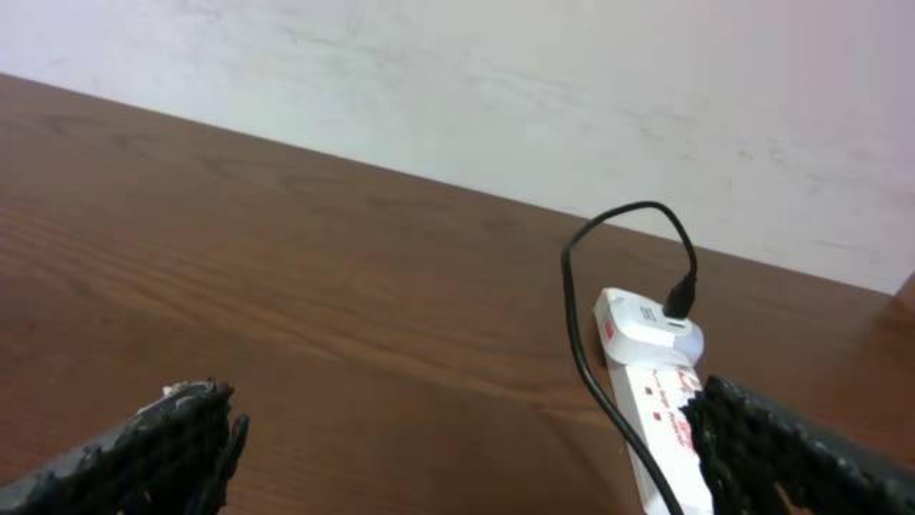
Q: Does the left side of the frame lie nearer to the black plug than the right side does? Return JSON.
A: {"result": "no"}
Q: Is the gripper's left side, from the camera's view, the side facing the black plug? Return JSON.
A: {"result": "no"}
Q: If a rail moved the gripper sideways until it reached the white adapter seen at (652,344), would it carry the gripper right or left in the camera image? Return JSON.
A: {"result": "right"}
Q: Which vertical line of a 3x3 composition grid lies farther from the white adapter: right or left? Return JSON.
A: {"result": "left"}
